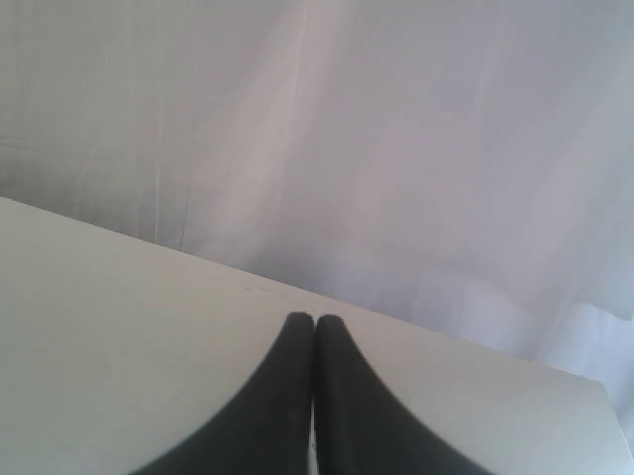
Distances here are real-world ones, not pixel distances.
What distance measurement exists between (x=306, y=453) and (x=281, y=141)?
2.274ft

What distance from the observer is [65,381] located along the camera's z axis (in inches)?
21.76

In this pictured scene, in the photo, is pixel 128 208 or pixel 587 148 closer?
pixel 587 148

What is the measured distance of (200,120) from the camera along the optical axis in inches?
30.49

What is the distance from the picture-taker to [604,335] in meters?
0.76

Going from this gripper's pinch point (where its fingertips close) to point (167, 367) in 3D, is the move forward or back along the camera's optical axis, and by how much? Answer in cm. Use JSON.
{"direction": "forward", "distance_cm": 47.6}

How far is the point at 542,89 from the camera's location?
606mm

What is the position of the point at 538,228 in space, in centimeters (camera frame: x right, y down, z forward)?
(31.5, 1.5, 69.7)

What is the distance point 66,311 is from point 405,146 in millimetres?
513

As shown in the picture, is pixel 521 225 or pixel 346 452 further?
pixel 521 225

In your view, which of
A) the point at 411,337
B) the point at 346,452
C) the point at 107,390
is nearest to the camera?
the point at 346,452

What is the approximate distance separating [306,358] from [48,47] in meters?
0.89

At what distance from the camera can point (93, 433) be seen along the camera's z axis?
1.631ft

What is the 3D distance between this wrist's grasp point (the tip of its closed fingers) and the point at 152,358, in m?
0.55

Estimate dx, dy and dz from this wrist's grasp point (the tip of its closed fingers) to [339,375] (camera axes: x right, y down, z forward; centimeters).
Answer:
(0.5, -0.4, -3.4)

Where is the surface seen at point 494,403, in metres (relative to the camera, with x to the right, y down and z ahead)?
(0.233, 0.243, 0.644)

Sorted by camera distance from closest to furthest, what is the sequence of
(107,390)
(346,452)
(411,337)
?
(346,452), (107,390), (411,337)

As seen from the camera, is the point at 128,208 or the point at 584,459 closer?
the point at 584,459

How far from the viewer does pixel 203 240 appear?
892 mm

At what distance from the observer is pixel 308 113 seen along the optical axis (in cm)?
70.6

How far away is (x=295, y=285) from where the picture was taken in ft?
2.84

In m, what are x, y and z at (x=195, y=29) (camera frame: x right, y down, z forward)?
(-0.172, -0.270, 0.704)

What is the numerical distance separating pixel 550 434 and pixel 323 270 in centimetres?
40.1

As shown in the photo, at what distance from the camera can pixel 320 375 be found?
92 millimetres

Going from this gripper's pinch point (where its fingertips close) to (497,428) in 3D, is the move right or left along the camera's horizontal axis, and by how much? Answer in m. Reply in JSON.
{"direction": "right", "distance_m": 0.223}

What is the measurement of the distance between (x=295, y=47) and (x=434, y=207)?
30.2cm

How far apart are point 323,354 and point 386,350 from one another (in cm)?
63.8
